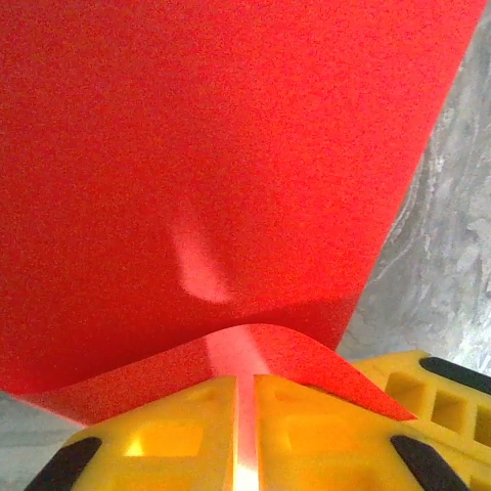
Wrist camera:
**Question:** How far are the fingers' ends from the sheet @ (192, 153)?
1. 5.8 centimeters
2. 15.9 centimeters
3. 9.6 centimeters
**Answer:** 1

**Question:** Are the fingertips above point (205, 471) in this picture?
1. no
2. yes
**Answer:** 2

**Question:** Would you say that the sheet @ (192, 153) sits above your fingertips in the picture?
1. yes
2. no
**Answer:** 1

